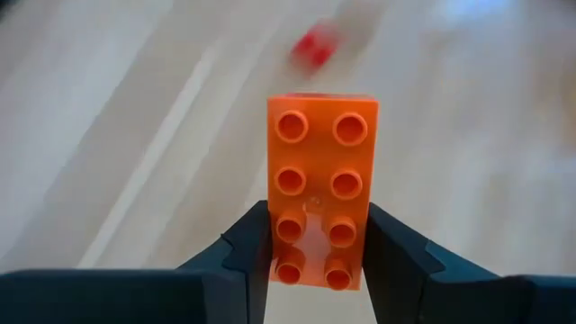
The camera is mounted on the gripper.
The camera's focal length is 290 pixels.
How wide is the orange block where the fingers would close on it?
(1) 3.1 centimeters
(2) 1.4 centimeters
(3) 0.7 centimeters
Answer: (1) 3.1 centimeters
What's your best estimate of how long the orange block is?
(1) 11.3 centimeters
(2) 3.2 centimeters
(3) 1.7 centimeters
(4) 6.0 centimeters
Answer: (4) 6.0 centimeters
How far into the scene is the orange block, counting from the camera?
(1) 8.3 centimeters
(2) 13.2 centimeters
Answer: (1) 8.3 centimeters
